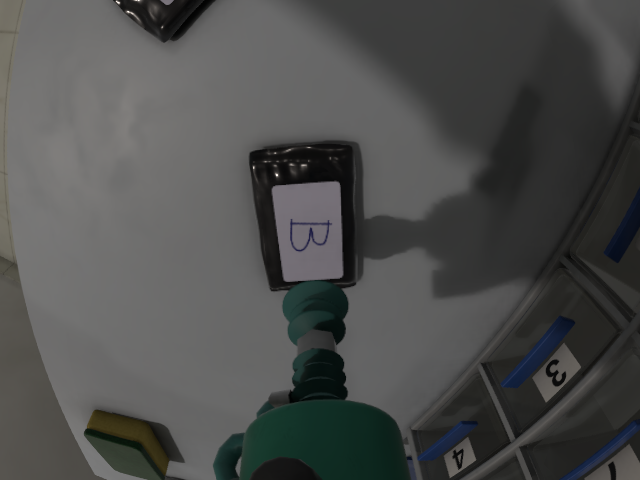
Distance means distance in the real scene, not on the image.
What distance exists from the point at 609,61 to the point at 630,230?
96 mm

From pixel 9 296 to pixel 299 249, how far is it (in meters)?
1.670

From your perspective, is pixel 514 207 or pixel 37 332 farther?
pixel 37 332

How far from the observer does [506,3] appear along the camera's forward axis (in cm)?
10.8

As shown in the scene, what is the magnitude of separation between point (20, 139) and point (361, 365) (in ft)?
0.838

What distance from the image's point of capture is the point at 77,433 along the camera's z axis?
0.919 ft

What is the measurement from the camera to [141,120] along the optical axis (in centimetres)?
13.0

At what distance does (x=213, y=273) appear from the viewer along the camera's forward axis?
17.1 centimetres

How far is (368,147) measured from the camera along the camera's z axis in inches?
5.59

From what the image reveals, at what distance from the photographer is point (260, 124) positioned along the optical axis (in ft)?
0.444

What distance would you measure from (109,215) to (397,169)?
0.149 metres

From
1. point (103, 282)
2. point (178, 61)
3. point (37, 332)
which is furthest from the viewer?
point (37, 332)

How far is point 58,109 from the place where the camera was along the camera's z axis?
12.2 cm

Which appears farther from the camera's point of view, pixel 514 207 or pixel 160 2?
pixel 514 207

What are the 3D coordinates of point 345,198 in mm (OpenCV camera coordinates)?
(11, -18, 142)

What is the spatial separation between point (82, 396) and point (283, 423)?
0.303m

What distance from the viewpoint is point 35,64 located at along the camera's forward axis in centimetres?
10.8

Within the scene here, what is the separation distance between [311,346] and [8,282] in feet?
5.838

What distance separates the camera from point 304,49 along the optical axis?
0.121m

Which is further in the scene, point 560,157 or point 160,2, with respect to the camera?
point 560,157

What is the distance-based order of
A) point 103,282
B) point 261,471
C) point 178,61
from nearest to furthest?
point 261,471 → point 178,61 → point 103,282

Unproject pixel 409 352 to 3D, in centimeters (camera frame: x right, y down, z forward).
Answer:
(6.0, 7.5, 20.7)

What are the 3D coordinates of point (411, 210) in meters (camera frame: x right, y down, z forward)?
(0.045, -0.014, 0.158)
